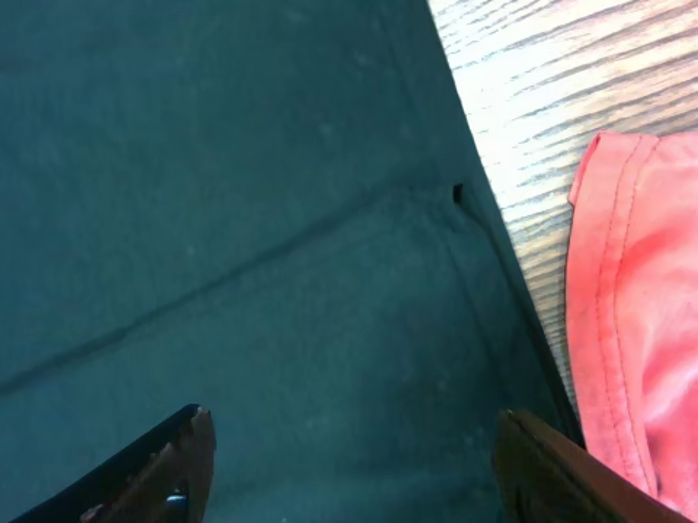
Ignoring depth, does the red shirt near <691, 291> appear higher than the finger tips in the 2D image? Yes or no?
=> Yes.
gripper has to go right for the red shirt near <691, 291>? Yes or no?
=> yes
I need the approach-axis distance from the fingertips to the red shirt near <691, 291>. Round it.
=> Along the tool axis, the red shirt near <691, 291> sits beyond the tool tip by 8 cm.
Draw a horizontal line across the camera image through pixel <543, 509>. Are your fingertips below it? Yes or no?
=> No.
